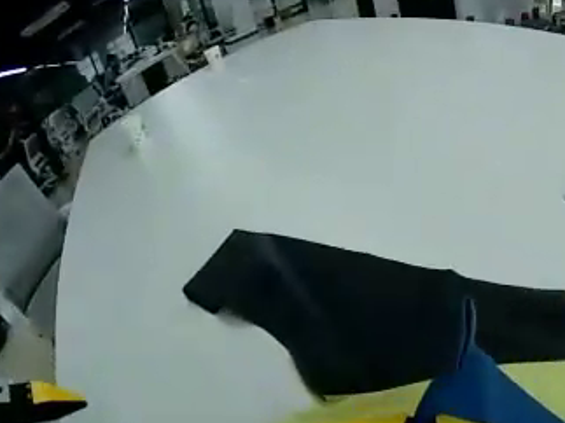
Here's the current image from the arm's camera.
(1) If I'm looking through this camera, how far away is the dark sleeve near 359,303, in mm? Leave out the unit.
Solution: 283
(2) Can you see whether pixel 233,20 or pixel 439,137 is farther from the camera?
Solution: pixel 233,20
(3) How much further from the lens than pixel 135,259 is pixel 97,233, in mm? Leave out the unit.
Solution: 133
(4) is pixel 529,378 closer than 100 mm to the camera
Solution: no
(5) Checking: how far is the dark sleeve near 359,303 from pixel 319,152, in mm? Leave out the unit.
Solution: 272
